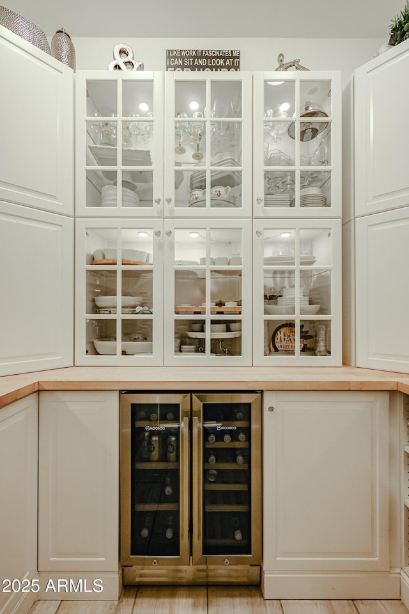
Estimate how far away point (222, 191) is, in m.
1.819
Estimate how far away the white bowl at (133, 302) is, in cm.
180.9
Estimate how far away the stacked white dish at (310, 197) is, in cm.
180.9
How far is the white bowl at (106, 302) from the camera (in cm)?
181.3
